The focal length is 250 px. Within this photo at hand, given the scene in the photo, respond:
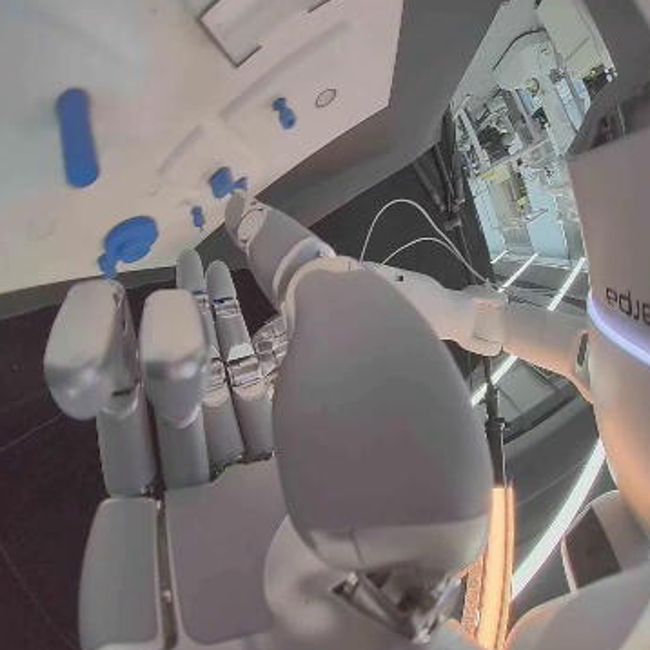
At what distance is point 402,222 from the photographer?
696 millimetres

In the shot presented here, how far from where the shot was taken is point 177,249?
12.31 inches

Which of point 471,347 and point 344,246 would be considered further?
point 344,246

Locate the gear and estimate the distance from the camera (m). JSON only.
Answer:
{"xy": [129, 238], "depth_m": 0.188}

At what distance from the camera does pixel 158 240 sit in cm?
25.3

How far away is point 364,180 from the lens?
56.7 cm

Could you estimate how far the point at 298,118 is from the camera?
0.200 m

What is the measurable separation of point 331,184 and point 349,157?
9.5cm

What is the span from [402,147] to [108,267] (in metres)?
0.552

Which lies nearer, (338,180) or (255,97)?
(255,97)

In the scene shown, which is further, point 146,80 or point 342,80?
point 342,80

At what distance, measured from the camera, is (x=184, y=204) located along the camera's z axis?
221 mm

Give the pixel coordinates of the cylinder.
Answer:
(75, 137)

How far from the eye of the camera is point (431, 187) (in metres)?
0.662

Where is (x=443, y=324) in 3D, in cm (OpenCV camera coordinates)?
(21.3, 0.0, 41.5)

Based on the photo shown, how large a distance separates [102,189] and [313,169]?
0.944 ft

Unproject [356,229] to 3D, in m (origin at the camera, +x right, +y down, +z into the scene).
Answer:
(0.099, -0.228, 0.716)

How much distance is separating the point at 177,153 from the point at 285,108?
0.092 meters

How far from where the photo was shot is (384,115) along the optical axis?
11.32 inches
